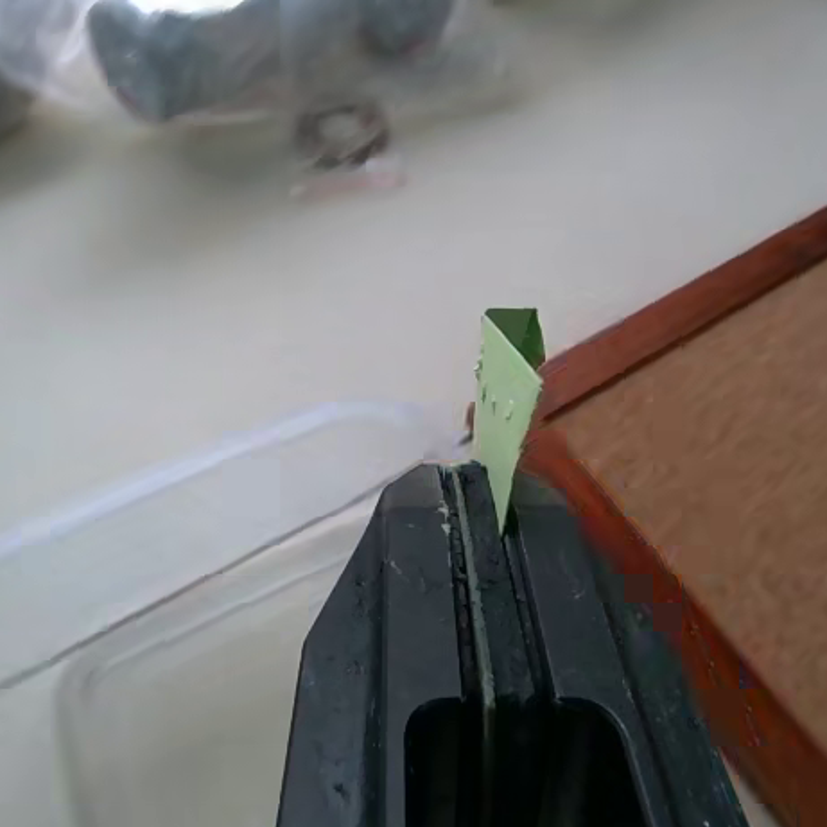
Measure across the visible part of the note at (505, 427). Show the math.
Real size ≈ 2.5 cm
Endpoints: (498, 526), (514, 309)
Size in pixels = √((514 − 498)² + (526 − 309)²) = 218 px
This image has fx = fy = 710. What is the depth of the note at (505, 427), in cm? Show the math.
Distance from the camera = focal length × real size / size in pixels = 710 × 2.5 / 218 = 8.1 cm
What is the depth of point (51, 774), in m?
0.177
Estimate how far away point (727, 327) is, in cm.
26.1
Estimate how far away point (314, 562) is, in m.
0.203
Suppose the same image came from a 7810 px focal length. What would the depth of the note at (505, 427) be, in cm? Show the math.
Distance from the camera = focal length × real size / size in pixels = 7810 × 2.5 / 218 = 89.6 cm
